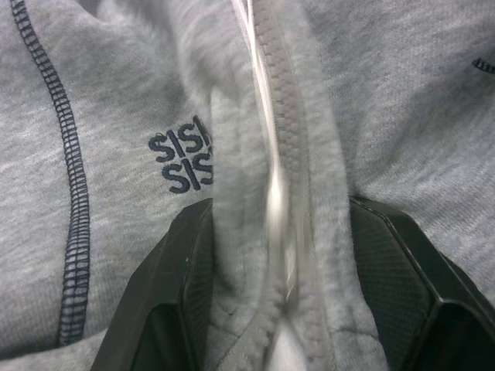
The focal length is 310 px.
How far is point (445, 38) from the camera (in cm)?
8.9
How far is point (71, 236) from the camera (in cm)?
9.1
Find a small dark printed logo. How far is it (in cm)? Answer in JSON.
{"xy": [186, 148], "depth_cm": 10.4}
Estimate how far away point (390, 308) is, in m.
0.07
